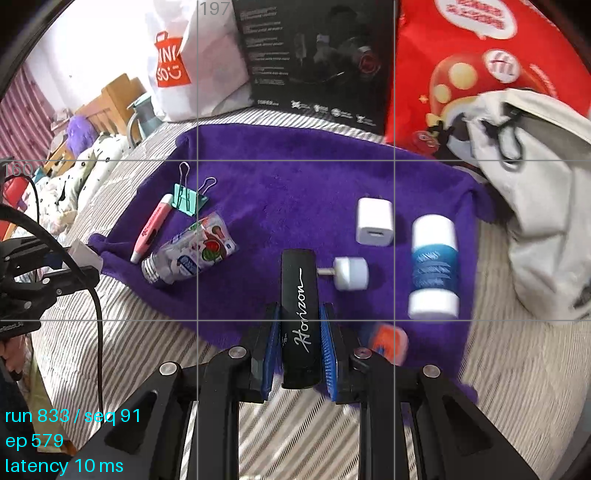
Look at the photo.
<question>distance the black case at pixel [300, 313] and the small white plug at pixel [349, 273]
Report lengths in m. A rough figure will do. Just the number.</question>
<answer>0.05</answer>
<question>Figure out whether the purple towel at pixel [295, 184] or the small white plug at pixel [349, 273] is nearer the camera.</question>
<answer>small white plug</answer>
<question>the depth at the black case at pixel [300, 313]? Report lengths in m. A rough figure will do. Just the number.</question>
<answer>0.12</answer>
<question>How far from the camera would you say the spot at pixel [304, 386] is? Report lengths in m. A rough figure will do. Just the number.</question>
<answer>0.10</answer>
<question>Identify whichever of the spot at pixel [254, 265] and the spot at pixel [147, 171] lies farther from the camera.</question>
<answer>spot at pixel [147, 171]</answer>
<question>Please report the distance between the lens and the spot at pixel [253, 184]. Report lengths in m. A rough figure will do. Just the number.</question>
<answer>0.23</answer>
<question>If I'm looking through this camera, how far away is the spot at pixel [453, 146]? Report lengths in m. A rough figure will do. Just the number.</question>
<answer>0.19</answer>
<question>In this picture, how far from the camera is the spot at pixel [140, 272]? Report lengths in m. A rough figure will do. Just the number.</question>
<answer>0.16</answer>
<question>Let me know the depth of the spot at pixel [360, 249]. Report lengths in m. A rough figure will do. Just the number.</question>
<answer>0.18</answer>
